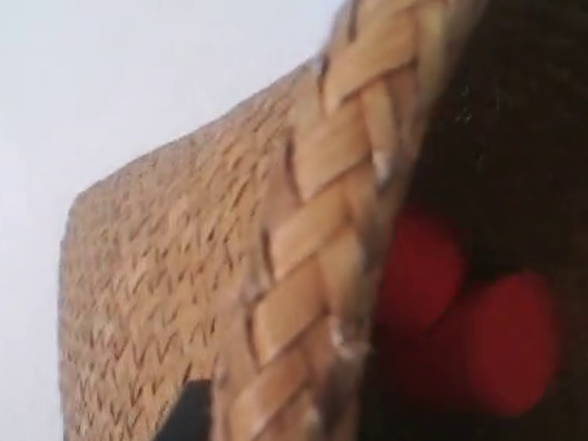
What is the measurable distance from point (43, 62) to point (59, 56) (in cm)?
1.3

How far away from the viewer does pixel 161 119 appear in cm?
52.3

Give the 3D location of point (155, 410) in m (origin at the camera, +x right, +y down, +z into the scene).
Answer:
(-0.025, 0.034, 0.136)

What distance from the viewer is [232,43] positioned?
0.590 m

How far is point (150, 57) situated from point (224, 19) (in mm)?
80

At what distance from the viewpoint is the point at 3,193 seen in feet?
1.490

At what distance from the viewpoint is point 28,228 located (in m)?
0.443

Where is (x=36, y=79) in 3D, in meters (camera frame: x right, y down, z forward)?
(-0.179, -0.098, 0.520)

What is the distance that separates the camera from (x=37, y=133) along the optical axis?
490 millimetres

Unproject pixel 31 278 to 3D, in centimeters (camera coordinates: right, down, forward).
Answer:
(-14.9, 3.3, 42.3)

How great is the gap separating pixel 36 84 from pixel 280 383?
49.5 cm

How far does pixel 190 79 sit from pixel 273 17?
0.356 feet

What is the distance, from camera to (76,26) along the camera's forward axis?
563mm

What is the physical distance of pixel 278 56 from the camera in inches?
23.35

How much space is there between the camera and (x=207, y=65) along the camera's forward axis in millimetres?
569

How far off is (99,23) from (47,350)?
279 mm

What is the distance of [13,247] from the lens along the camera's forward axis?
17.02 inches
